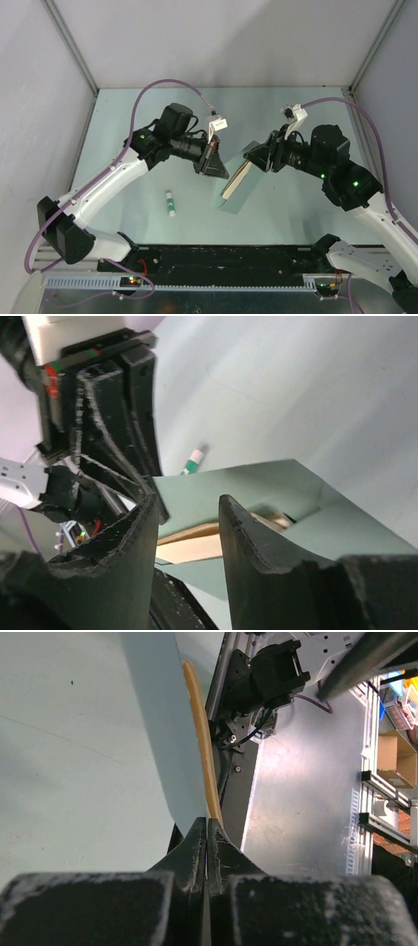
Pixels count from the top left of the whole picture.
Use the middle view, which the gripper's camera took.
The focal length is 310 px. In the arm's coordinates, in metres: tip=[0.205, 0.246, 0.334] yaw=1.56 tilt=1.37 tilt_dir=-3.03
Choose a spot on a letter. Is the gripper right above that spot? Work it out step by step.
Letter: pixel (197, 542)
Going straight down, the gripper lands at: (310, 572)
Gap right in the picture ≈ -0.036 m
Gap up in the picture ≈ -0.002 m
Picture right, in the arm's axes = (cos(yaw), sin(yaw)) = (cos(1.56), sin(1.56)) = (0.011, 1.000)
Picture up, in the arm's axes = (-sin(yaw), cos(yaw)) = (-1.000, 0.011)
Move = gap right × picture right + gap up × picture up = -0.036 × (0.011, 1.000) + (-0.002) × (-1.000, 0.011) = (0.002, -0.036) m
Goal = tip + move = (0.205, 0.246) + (0.002, -0.036) = (0.207, 0.210) m
Distance to move = √(0.002² + (-0.036)²) = 0.036 m
Lined up (within 0.02 m)? 0.036 ≥ 0.02, so no
